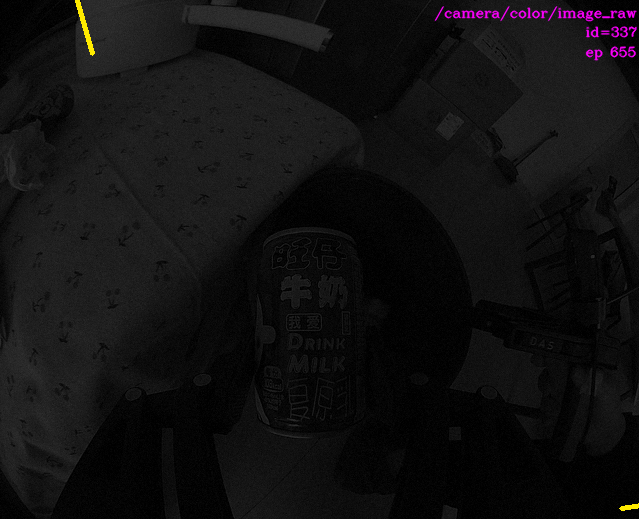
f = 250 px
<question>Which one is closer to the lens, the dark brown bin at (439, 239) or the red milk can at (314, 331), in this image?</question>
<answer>the red milk can</answer>
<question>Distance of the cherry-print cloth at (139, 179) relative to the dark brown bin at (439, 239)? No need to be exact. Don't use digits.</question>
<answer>thirty-three centimetres</answer>
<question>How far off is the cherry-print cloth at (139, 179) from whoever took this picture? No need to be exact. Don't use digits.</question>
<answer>thirteen centimetres</answer>
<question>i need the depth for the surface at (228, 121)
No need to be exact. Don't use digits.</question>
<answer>nineteen centimetres</answer>
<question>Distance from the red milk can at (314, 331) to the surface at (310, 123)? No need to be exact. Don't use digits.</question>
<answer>twenty-three centimetres</answer>
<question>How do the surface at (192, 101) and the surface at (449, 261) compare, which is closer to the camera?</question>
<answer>the surface at (192, 101)</answer>
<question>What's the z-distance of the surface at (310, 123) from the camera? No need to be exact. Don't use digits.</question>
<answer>twenty-three centimetres</answer>
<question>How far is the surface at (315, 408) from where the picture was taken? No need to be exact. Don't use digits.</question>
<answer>eight centimetres</answer>
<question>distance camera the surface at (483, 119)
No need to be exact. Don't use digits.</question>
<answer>seventy-one centimetres</answer>
